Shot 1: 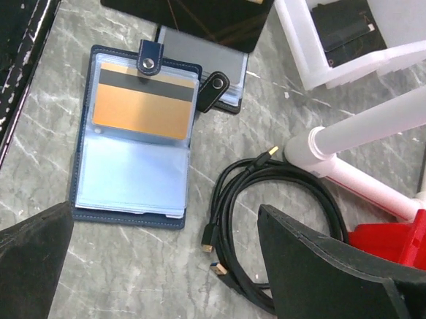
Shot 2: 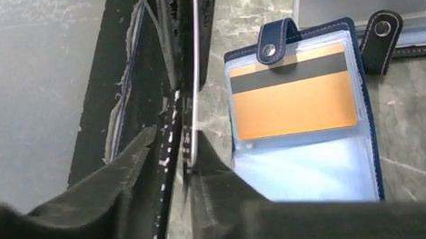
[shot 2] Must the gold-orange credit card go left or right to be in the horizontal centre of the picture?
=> left
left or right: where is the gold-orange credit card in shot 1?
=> left
